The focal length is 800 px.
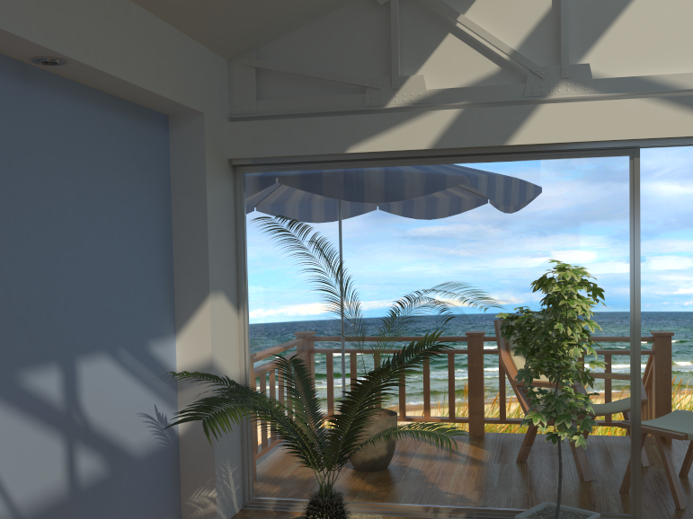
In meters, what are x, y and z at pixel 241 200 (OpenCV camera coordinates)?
(-0.60, -0.33, 4.58)

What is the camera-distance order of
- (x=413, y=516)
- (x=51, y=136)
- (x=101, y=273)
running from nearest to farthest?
(x=51, y=136) < (x=101, y=273) < (x=413, y=516)

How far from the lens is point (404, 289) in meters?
4.38

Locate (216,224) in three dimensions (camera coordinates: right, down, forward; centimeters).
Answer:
(-70, -19, 430)

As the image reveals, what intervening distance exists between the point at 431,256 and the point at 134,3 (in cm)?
195

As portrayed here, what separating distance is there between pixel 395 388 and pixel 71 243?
193 cm

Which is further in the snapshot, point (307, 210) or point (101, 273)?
point (307, 210)

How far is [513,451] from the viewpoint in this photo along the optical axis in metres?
4.25

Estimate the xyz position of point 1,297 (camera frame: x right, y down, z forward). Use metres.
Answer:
(-1.23, 0.14, 2.88)

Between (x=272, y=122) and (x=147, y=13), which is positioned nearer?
(x=147, y=13)

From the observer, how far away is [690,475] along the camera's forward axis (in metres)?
4.97

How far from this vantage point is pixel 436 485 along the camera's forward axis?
14.3 feet

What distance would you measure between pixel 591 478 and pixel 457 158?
1849mm

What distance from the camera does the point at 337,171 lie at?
4461mm

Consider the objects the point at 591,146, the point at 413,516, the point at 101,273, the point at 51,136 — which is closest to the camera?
the point at 51,136

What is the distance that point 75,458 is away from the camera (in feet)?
10.8

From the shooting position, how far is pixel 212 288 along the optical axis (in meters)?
4.23

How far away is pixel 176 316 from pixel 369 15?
1.93m

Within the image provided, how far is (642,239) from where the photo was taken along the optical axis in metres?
10.3

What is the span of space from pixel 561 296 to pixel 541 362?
40cm

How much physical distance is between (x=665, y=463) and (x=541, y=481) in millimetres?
767

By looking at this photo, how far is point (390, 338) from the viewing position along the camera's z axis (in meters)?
4.40

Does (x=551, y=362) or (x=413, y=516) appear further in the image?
(x=413, y=516)
